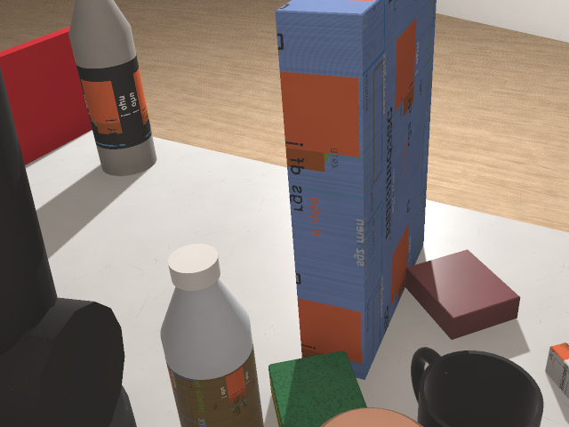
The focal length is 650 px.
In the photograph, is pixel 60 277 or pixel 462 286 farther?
pixel 60 277

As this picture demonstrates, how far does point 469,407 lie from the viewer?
44.9 centimetres

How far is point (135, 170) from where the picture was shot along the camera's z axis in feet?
2.85

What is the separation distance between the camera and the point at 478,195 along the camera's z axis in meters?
2.03

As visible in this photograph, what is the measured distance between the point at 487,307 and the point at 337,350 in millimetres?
140

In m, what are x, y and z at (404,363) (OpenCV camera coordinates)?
(0.101, 0.126, 0.544)

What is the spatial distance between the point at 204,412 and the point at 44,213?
0.47 meters

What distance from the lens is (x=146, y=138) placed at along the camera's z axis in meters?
0.86

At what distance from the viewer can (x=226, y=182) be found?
833 mm

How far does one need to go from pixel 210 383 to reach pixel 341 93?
0.20 meters

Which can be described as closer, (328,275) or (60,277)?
(328,275)

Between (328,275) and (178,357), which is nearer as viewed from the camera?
(178,357)

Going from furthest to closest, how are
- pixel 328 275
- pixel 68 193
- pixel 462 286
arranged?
pixel 68 193 > pixel 462 286 > pixel 328 275

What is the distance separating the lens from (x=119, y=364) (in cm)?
46.8

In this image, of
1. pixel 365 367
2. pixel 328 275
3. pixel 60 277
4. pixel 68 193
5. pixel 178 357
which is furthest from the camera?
pixel 68 193

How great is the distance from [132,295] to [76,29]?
34.3cm

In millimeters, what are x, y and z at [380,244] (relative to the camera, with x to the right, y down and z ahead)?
(74, 24, 503)

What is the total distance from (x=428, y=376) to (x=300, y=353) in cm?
16.8

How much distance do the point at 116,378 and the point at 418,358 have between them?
0.22 metres

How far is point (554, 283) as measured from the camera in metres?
0.62

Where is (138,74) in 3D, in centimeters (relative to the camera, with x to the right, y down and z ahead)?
(-18.8, -17.9, 82.9)

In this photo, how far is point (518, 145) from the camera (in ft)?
7.54

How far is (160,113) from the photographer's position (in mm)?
2785
